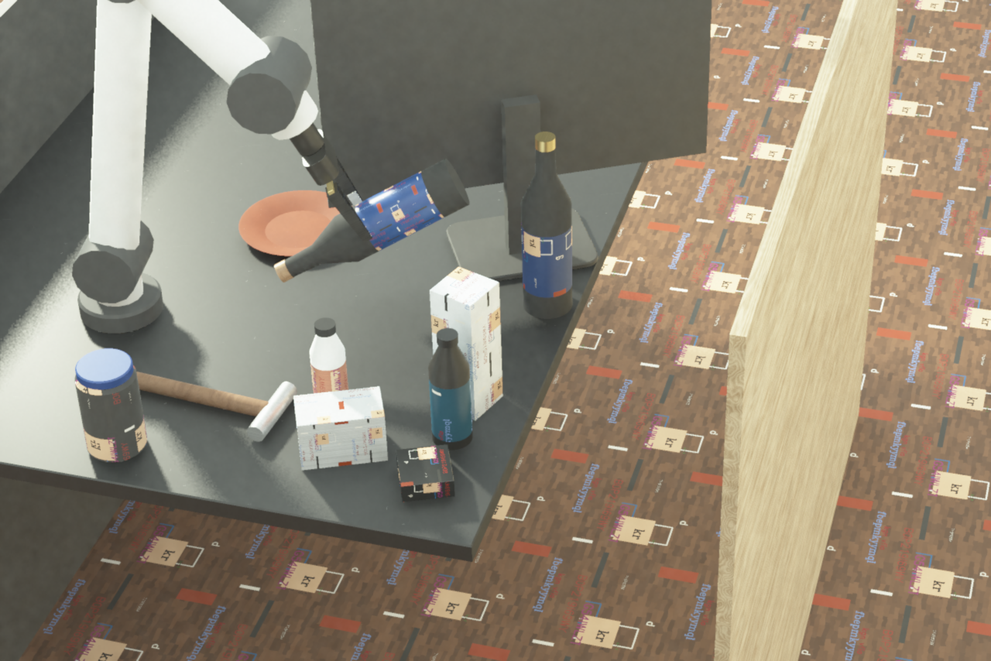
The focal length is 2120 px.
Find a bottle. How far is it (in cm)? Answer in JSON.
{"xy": [450, 392], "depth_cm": 293.4}
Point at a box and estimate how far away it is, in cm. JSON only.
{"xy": [475, 330], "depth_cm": 296.0}
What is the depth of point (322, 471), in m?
2.965
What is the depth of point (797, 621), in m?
3.732
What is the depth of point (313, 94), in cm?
381.5
